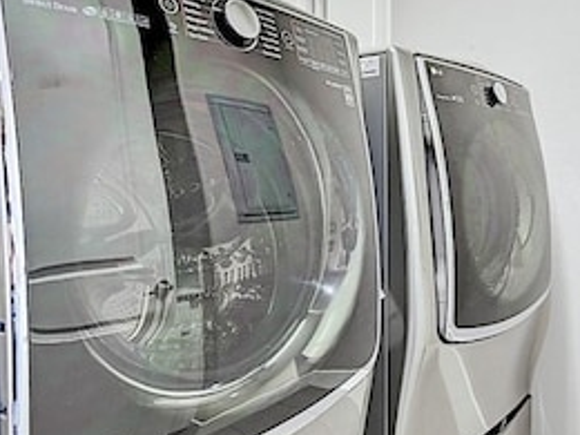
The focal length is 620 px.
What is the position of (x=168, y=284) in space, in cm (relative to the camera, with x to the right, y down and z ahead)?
(-14, 8, 86)

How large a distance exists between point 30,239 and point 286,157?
16.2 inches

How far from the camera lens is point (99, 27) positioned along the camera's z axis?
2.64ft

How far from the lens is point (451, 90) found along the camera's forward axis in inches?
56.9

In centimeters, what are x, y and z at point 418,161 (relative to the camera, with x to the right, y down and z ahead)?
(29, -12, 132)

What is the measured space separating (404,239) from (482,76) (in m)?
0.56

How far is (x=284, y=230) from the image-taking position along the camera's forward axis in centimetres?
102

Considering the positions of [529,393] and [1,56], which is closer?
[1,56]

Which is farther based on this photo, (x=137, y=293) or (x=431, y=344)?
(x=431, y=344)

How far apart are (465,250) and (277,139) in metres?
0.61

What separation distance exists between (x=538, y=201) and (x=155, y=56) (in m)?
1.28

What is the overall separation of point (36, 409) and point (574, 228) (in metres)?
1.75

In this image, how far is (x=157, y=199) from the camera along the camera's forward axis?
2.76 ft

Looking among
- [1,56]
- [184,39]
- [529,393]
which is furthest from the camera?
[529,393]

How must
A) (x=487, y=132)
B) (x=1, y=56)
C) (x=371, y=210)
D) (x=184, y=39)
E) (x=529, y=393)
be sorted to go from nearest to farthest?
(x=1, y=56)
(x=184, y=39)
(x=371, y=210)
(x=487, y=132)
(x=529, y=393)

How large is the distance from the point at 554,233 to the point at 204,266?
1532 mm

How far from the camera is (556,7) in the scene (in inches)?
78.7

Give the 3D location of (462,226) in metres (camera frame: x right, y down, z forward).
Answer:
(0.41, 0.02, 1.40)

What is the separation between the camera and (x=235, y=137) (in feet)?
3.09

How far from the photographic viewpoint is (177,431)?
2.90 ft

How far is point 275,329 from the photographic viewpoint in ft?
3.35

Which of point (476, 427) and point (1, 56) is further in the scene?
point (476, 427)

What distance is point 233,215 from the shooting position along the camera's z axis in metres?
0.94
